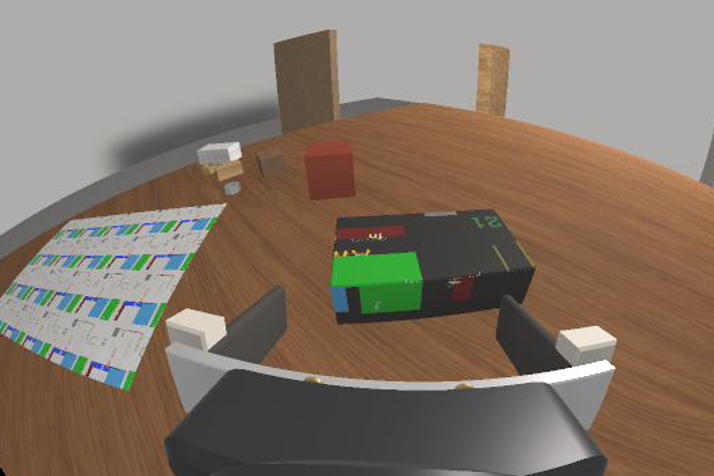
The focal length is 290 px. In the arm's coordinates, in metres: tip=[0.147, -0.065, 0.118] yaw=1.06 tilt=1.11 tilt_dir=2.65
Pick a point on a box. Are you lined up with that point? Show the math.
Box: at (425, 265)
Going straight down, the gripper lands at: (392, 345)
Offset right in the picture ≈ 0.016 m
Offset up in the picture ≈ 0.029 m
Picture right, in the arm's axes = (cos(yaw), sin(yaw)) = (cos(1.06), sin(1.06)) = (0.489, 0.872)
Picture up, in the arm's axes = (-sin(yaw), cos(yaw)) = (-0.872, 0.489)
Move = offset right × picture right + offset up × picture up = 0.016 × (0.489, 0.872) + 0.029 × (-0.872, 0.489) = (-0.017, 0.028) m
Target = tip + move = (0.147, -0.065) + (-0.017, 0.028) = (0.130, -0.037) m
Length of the move = √((-0.017)² + 0.028²) = 0.033 m
Lined up (within 0.02 m)? 0.033 ≥ 0.02, so no
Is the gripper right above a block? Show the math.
Block: at (330, 169)
Going straight down, the gripper lands at: (392, 345)
Offset right in the picture ≈ -0.061 m
Offset up in the picture ≈ 0.157 m
Picture right, in the arm's axes = (cos(yaw), sin(yaw)) = (cos(1.06), sin(1.06)) = (0.489, 0.872)
Picture up, in the arm's axes = (-sin(yaw), cos(yaw)) = (-0.872, 0.489)
Move = offset right × picture right + offset up × picture up = -0.061 × (0.489, 0.872) + 0.157 × (-0.872, 0.489) = (-0.167, 0.024) m
Target = tip + move = (0.147, -0.065) + (-0.167, 0.024) = (-0.020, -0.041) m
Length of the move = √((-0.167)² + 0.024²) = 0.169 m
Lined up (within 0.02 m)? 0.169 ≥ 0.02, so no
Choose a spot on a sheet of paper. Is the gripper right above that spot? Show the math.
Sheet of paper: at (104, 290)
Going straight down, the gripper lands at: (392, 345)
Offset right in the picture ≈ -0.231 m
Offset up in the picture ≈ 0.003 m
Picture right, in the arm's axes = (cos(yaw), sin(yaw)) = (cos(1.06), sin(1.06)) = (0.489, 0.872)
Picture up, in the arm's axes = (-sin(yaw), cos(yaw)) = (-0.872, 0.489)
Move = offset right × picture right + offset up × picture up = -0.231 × (0.489, 0.872) + 0.003 × (-0.872, 0.489) = (-0.116, -0.200) m
Target = tip + move = (0.147, -0.065) + (-0.116, -0.200) = (0.031, -0.265) m
Length of the move = √((-0.116)² + (-0.200)²) = 0.231 m
Lined up (within 0.02 m)? 0.231 ≥ 0.02, so no
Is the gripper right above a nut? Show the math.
Nut: at (231, 188)
Going straight down, the gripper lands at: (392, 345)
Offset right in the picture ≈ -0.178 m
Offset up in the picture ≈ 0.167 m
Picture right, in the arm's axes = (cos(yaw), sin(yaw)) = (cos(1.06), sin(1.06)) = (0.489, 0.872)
Picture up, in the arm's axes = (-sin(yaw), cos(yaw)) = (-0.872, 0.489)
Move = offset right × picture right + offset up × picture up = -0.178 × (0.489, 0.872) + 0.167 × (-0.872, 0.489) = (-0.233, -0.074) m
Target = tip + move = (0.147, -0.065) + (-0.233, -0.074) = (-0.086, -0.139) m
Length of the move = √((-0.233)² + (-0.074)²) = 0.244 m
Lined up (within 0.02 m)? 0.244 ≥ 0.02, so no
